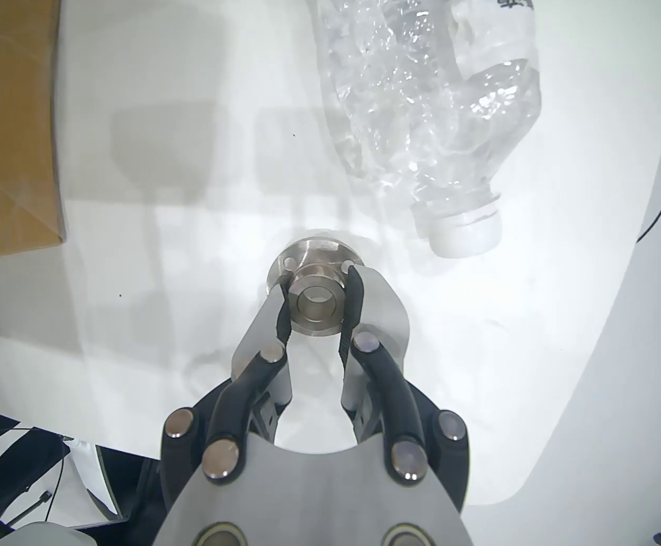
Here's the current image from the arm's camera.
Operator: Which of the bottle at (428, 102) or the steel flange at (315, 308) is the shorter distance from the camera?
[A] the bottle [B] the steel flange
Robot: [A] the bottle
Operator: The steel flange at (315, 308) is how far from the bottle at (428, 102)?
[A] 4 inches [B] 3 inches
Robot: [A] 4 inches
Operator: Please estimate how far the surface at (273, 450) lies from the table at (170, 290).
[A] 10 inches [B] 6 inches
Robot: [B] 6 inches
Operator: Which is at a greater distance from the camera, the table at (170, 290) or the surface at (128, 404)?
[A] the surface at (128, 404) [B] the table at (170, 290)
Robot: [A] the surface at (128, 404)
Operator: The surface at (311, 83) is how far from the camera?
[A] 9 inches [B] 5 inches
Robot: [B] 5 inches
Operator: the depth at the surface at (179, 377)?
[A] 23 inches [B] 13 inches [C] 8 inches
Robot: [C] 8 inches
Operator: What's the range from the camera to the surface at (237, 374)?
[A] 3 inches [B] 6 inches [C] 11 inches
Robot: [A] 3 inches
